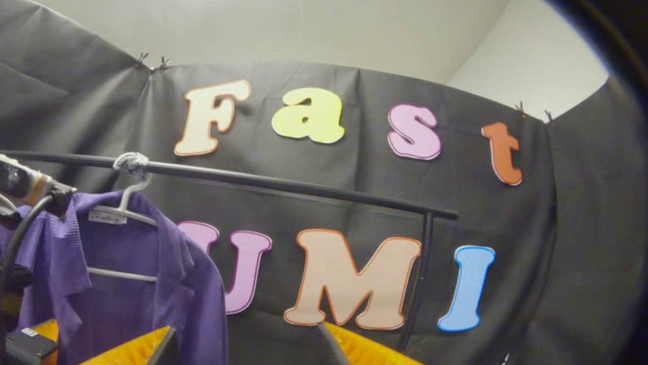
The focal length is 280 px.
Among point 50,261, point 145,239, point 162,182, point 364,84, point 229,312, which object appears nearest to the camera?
point 50,261

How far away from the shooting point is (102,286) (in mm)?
234

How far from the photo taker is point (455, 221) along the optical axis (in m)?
0.78

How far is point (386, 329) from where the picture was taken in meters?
0.67

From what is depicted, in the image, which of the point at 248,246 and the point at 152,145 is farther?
the point at 152,145

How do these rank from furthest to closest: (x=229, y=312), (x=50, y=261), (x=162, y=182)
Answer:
(x=162, y=182) → (x=229, y=312) → (x=50, y=261)

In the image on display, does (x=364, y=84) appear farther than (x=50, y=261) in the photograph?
Yes

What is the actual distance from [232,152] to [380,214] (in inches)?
20.28

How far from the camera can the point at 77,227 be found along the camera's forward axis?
7.74 inches

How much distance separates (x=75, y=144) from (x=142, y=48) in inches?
31.62

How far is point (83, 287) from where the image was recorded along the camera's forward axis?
7.50 inches

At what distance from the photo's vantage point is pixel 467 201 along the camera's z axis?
0.80 meters

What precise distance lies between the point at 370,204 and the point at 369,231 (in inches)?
14.08

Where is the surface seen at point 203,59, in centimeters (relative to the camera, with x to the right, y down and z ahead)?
(-55.6, -75.2, 115.9)

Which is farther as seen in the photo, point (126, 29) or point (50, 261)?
point (126, 29)

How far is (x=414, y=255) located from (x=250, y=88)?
0.87 meters

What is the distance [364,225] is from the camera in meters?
0.75

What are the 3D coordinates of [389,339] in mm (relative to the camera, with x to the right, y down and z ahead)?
(234, 504, 661)

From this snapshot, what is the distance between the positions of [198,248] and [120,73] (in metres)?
1.07

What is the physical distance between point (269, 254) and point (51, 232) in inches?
23.52

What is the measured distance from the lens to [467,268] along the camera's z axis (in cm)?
71.5

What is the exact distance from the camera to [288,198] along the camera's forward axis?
2.557 ft

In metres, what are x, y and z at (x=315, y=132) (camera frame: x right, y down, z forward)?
(-0.023, -0.186, 0.868)
